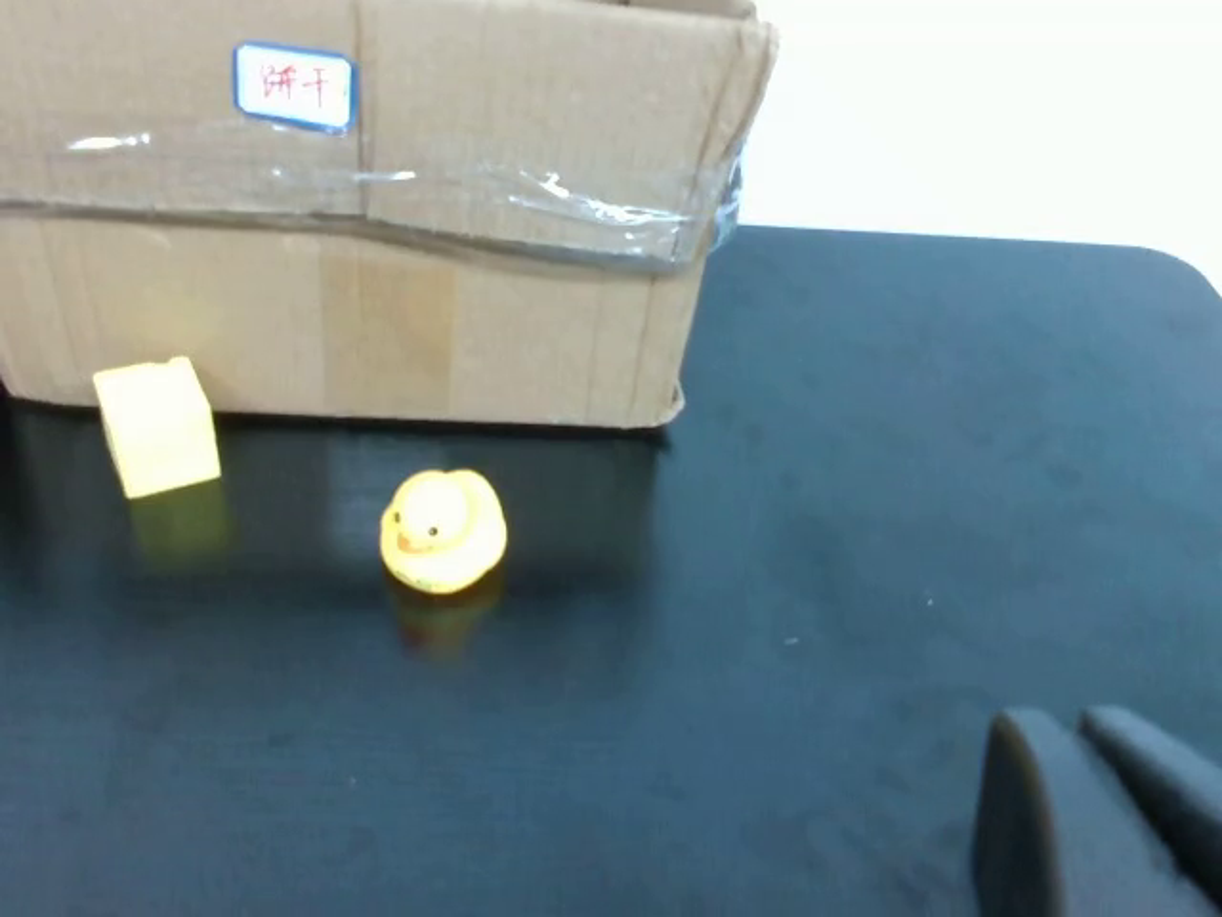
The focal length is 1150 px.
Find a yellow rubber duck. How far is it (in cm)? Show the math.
Location: (443, 520)
Opposite edges: (380, 532), (506, 532)
Apparent size = 506 - 380 = 126 px
Physical size ≈ 4.6 cm
Distance from the camera = focal length * physical size / apparent size = 1150 * 4.6 / 126 = 42.0 cm
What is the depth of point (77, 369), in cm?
47.1
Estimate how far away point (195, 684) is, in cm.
38.7
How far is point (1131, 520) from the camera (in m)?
0.52
